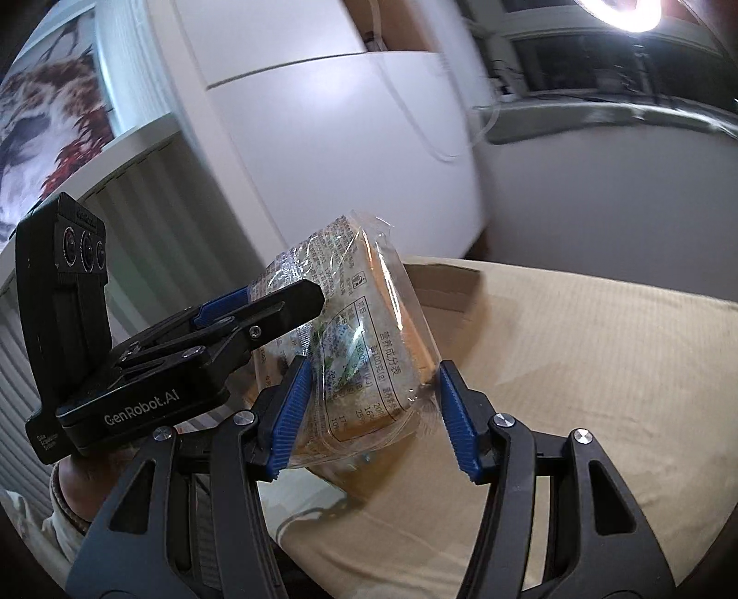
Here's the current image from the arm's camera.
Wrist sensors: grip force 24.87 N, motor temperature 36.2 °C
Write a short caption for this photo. Grippers handling a clear plastic packet
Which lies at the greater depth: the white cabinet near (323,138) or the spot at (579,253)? From the camera's viewpoint, the farther of the white cabinet near (323,138) and the spot at (579,253) is the spot at (579,253).
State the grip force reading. The grip force is 24.87 N.
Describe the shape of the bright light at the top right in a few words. A curved ring
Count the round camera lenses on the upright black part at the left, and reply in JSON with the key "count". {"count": 3}
